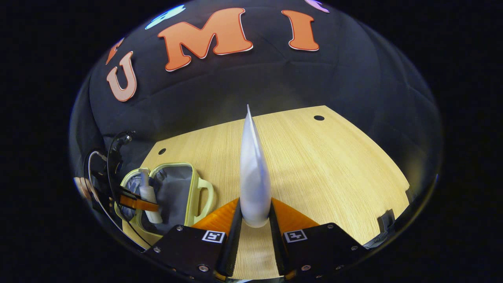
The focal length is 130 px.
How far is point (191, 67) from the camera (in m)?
0.372
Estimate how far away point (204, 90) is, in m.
0.480
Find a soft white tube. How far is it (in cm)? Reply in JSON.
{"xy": [253, 173], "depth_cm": 10.2}
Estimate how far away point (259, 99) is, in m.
0.572
